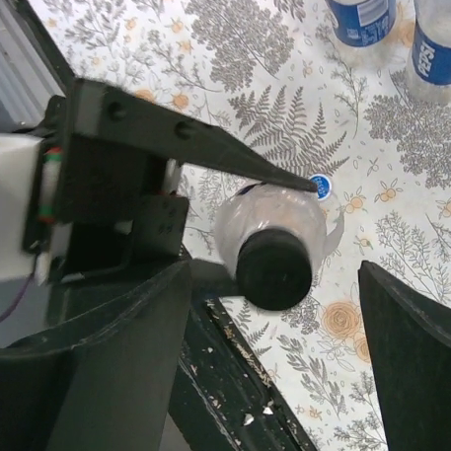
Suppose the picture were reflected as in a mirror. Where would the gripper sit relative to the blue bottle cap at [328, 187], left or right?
Right

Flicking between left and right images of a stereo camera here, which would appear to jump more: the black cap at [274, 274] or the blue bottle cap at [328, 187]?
The black cap

